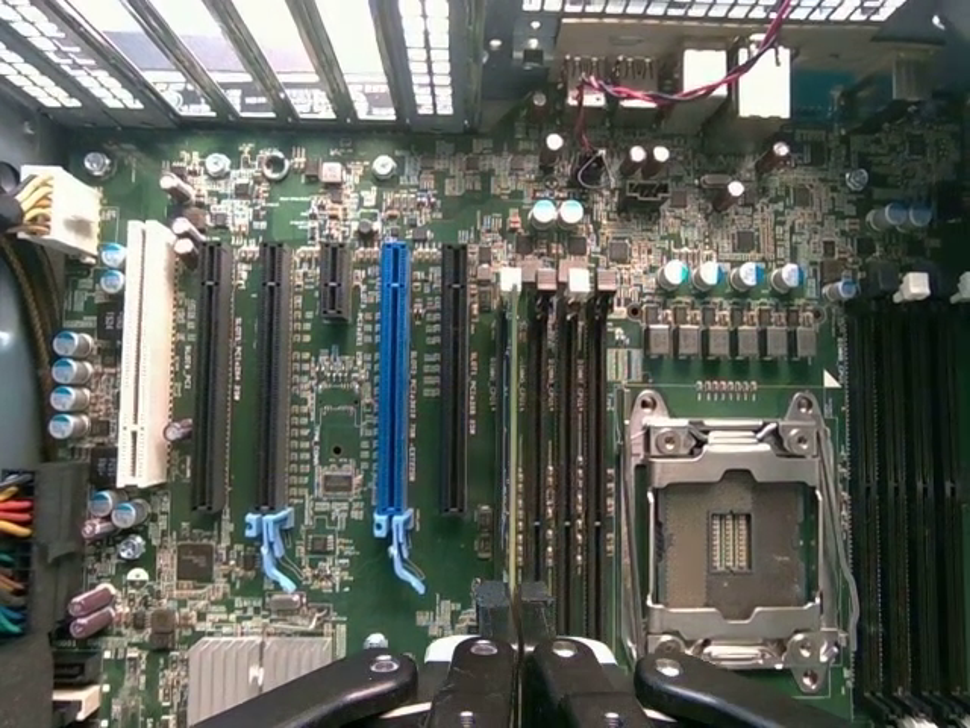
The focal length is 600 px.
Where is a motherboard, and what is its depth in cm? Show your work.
Location: (391, 375)
Edges: (52, 425), (956, 411)
Span in the image = sqrt((956 - 52)**2 + (425 - 411)**2) = 904 px
Physical span ~ 31.3 cm
Depth = focal length * physical span / span in the image = 600 * 31.3 / 904 = 20.8 cm
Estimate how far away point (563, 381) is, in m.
0.21
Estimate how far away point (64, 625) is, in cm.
19.4
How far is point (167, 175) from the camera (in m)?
0.20
